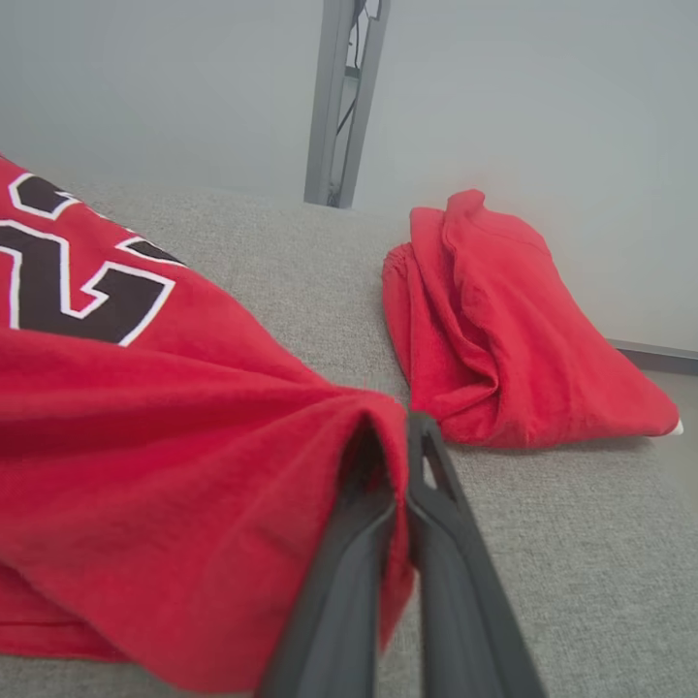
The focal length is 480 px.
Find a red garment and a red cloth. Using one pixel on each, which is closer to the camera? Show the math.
Red garment: at (56, 488), depth ≈ 11.5 cm
Red cloth: at (522, 379), depth ≈ 21.1 cm
Compare the depths: 11.5 < 21.1
Closer: red garment
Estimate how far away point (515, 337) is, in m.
0.221
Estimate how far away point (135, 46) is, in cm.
52.0
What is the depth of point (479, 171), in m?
0.677
